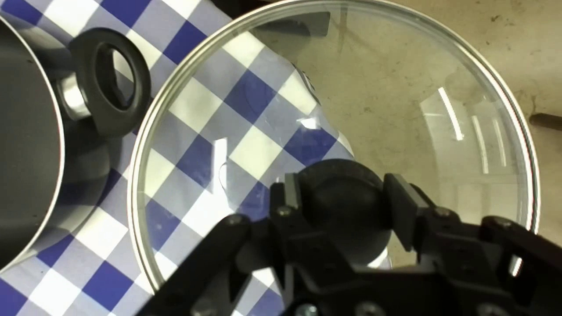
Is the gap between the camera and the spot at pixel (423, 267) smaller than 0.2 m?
yes
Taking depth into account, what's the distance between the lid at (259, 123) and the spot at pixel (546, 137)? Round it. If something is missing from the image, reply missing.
Around 1.16 m, point to point.
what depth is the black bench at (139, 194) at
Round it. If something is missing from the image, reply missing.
missing
